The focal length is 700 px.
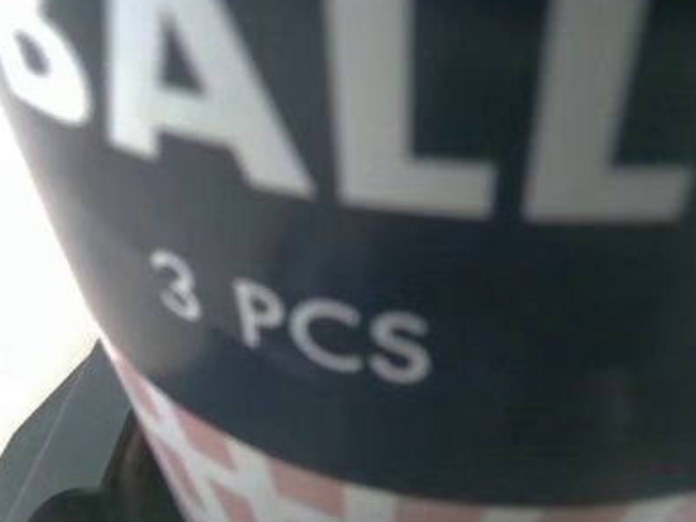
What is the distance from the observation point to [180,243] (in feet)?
0.14

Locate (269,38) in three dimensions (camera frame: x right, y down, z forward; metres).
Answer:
(-0.004, -0.011, 0.034)

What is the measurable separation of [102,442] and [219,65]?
38 mm

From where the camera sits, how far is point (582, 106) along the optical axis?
0.03 m

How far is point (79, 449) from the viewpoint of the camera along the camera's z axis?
0.06 m

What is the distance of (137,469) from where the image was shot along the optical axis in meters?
0.06

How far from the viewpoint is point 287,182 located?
1.49 inches

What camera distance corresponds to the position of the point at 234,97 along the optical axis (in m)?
0.04

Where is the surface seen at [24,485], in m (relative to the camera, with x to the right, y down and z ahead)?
(-0.026, 0.018, 0.057)

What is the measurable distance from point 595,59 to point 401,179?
1.1 cm

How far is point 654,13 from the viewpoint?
0.099 feet

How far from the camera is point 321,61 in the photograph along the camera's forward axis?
34mm

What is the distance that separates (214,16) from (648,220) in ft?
0.08

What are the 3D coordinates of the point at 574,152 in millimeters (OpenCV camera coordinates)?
(11, -5, 33)

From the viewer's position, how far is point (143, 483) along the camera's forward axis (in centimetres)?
6.1
